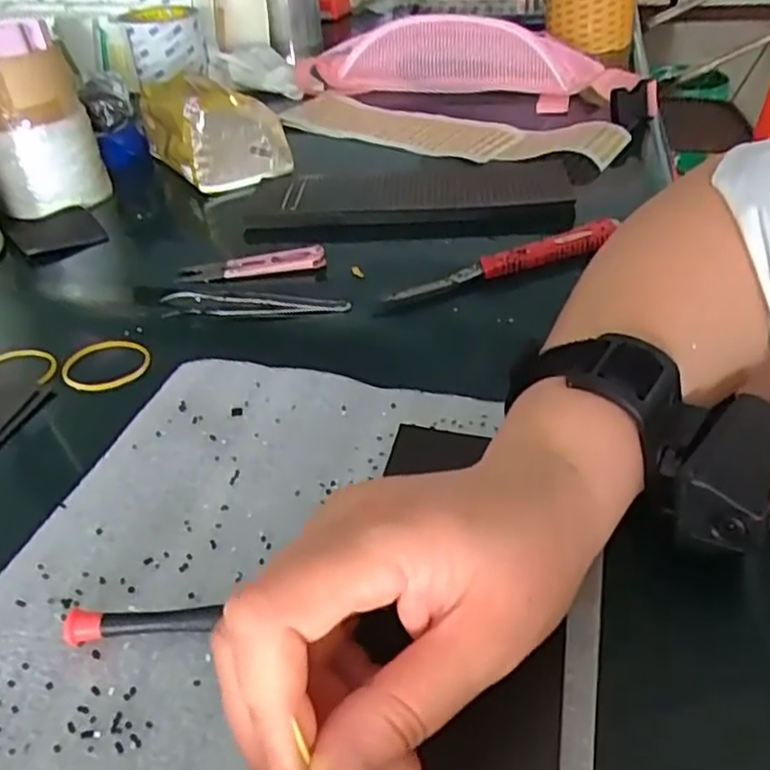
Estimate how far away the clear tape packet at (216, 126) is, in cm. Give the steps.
Edge pixels: (145, 133), (284, 133)
True span ≈ 12.9 cm
Span in the image = 284 - 145 = 139 px
Focal length ≈ 690 px
Depth = focal length · true span / span in the image = 690 · 12.9 / 139 = 64.0 cm
